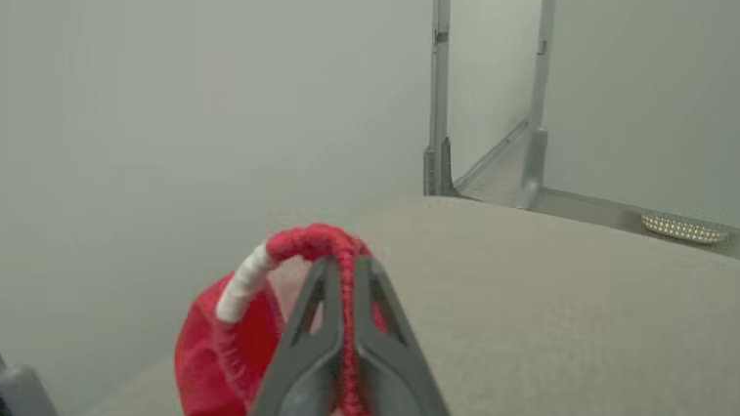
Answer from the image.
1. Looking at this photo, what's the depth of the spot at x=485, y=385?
13.7 inches.
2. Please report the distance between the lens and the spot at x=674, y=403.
13.0 inches.
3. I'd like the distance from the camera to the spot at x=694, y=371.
13.8 inches.
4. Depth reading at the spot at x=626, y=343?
14.8 inches.
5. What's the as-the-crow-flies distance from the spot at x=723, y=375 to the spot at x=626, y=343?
2.7 inches.
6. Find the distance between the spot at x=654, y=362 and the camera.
14.2 inches.
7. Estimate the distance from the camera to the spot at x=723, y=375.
13.5 inches.
